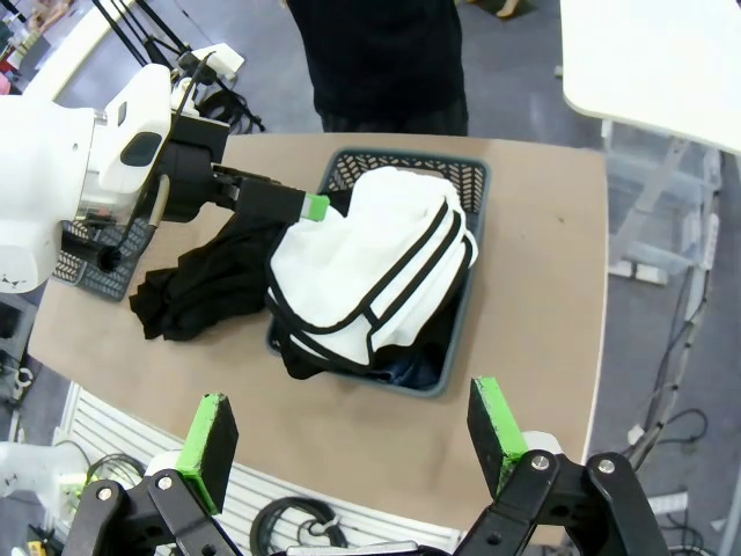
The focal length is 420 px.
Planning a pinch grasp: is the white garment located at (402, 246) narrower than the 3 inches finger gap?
no
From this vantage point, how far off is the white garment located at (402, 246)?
15.7 inches
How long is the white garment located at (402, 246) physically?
8.7 inches
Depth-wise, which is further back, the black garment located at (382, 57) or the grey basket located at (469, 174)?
the black garment
